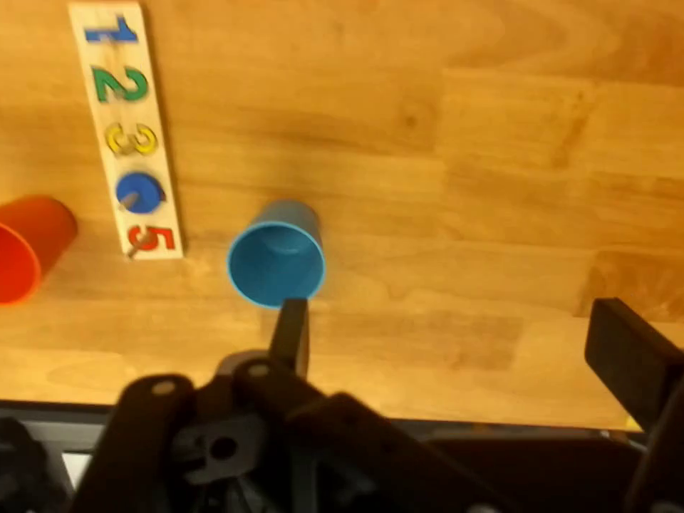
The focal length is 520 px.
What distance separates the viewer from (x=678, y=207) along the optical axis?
46.1cm

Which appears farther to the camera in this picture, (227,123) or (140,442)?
(227,123)

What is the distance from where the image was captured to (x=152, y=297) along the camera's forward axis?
1.704 feet

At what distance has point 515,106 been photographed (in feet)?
1.40

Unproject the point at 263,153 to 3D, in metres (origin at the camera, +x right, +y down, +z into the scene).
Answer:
(-0.067, -0.088, 0.451)

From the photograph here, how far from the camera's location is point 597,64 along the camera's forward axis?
41.1cm

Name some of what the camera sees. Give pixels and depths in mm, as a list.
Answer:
- orange cup (8, 250): 466 mm
- table (471, 228): 476 mm
- blue disc (139, 192): 450 mm
- numbered peg board (125, 114): 431 mm
- blue cup (275, 263): 463 mm

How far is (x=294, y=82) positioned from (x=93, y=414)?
2.610ft

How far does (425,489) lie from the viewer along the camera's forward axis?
7.1 centimetres

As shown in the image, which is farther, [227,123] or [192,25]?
[227,123]

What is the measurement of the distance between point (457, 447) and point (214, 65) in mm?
398

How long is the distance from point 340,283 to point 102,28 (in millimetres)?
287

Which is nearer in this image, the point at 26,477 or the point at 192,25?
the point at 192,25

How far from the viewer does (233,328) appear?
21.00 inches

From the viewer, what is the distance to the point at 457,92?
1.390ft

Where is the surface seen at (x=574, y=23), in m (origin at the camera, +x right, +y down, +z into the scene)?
(0.179, -0.180, 0.399)

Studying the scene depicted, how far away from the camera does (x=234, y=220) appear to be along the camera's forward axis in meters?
0.48

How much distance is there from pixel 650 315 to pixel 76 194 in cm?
55.6
